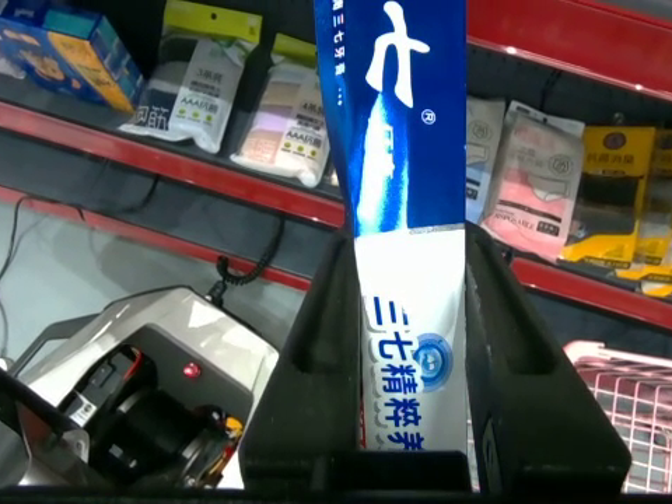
Query: i need the depth for the spot at 298,49
(Unit: centimeters) Leave out the unit.
Result: 74.1
Query: For the log: distance between the spot at 272,220 and the spot at 650,217 (centimeters)? Leave out the unit.
Result: 77.1
Query: The spot at 272,220 is less than 80 cm from camera, true?
Result: no
Query: The spot at 13,331: less than 290 cm from camera?
Result: yes
Query: The spot at 650,217 and the spot at 290,270: which one is nearer to the camera?
Result: spot at 650,217
Query: What is the range offset of the spot at 156,207 behind the spot at 507,42 (centimeters)? Leave out the unit.
Result: 84.6
